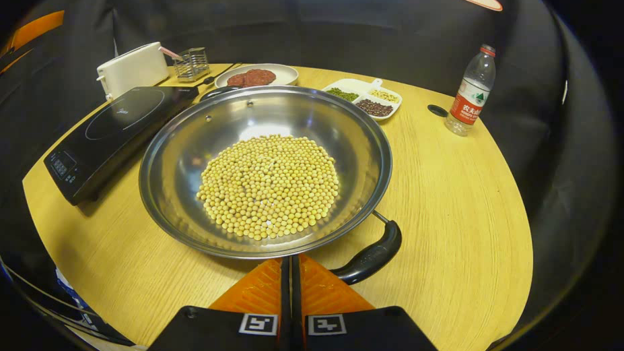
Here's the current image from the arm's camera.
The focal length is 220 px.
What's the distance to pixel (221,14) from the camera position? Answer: 50.0 cm.
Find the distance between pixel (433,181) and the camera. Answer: 28.3 cm.
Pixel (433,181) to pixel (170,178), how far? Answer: 34.3 cm.
